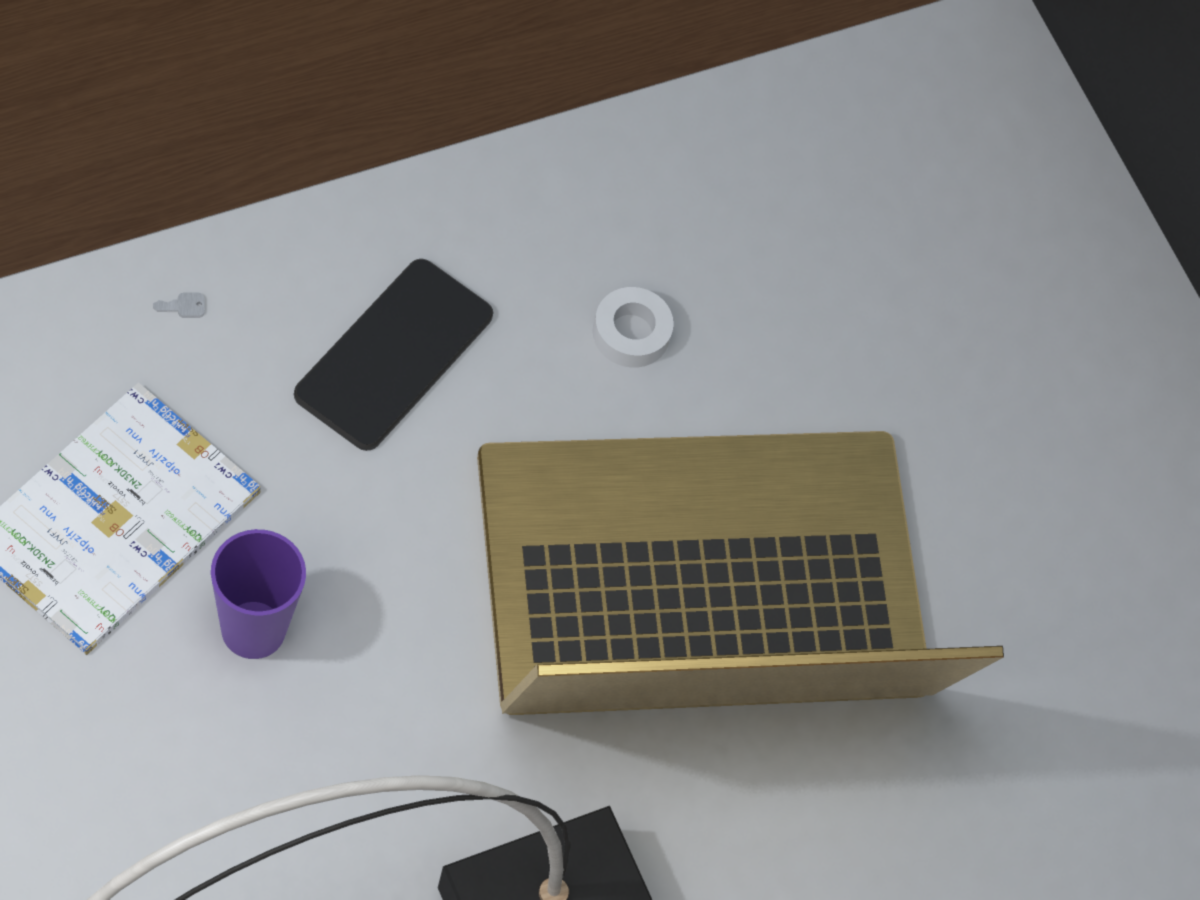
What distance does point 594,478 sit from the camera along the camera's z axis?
2.449 meters

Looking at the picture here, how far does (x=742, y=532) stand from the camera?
244.4cm

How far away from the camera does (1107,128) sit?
104.73 inches

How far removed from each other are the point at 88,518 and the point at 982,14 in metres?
0.847

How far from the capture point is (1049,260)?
2.602 metres

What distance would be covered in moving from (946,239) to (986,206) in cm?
4.7

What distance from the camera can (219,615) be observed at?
2320mm

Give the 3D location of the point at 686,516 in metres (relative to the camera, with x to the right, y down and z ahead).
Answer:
(0.063, 0.049, 2.445)

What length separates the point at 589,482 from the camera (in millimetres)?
2447

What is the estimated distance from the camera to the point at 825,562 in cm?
244.1

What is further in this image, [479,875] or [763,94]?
[763,94]

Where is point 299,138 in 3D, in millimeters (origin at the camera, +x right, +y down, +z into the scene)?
(-302, -313, 3358)

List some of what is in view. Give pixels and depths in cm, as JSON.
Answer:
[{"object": "book", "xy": [116, 517], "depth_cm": 238.7}, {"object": "laptop", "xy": [705, 574], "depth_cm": 242.5}]

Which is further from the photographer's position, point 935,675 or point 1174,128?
point 1174,128

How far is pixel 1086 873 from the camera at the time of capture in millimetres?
2368

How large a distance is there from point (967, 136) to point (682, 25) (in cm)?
88.2

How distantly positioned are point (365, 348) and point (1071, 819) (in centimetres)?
62.1
